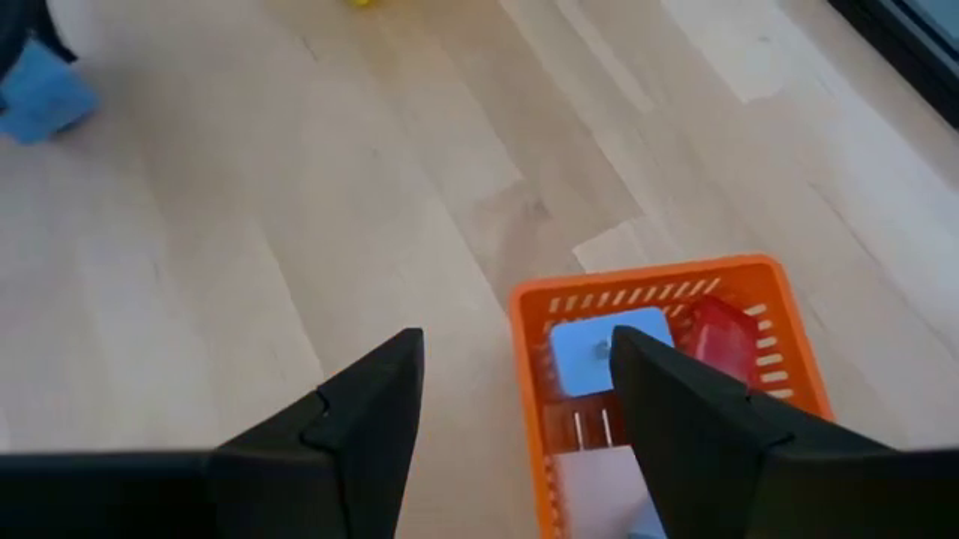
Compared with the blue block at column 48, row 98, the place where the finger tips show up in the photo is lower.
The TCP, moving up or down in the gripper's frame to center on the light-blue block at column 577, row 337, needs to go 35 millimeters down.
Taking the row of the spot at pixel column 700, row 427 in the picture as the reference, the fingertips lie above it.
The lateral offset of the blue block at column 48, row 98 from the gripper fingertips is 241 millimeters left.
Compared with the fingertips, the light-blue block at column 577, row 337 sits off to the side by 27 millimeters right.
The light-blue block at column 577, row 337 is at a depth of 186 millimeters.
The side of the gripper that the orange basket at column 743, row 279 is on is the right.
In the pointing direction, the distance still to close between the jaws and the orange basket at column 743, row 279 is 91 millimeters.
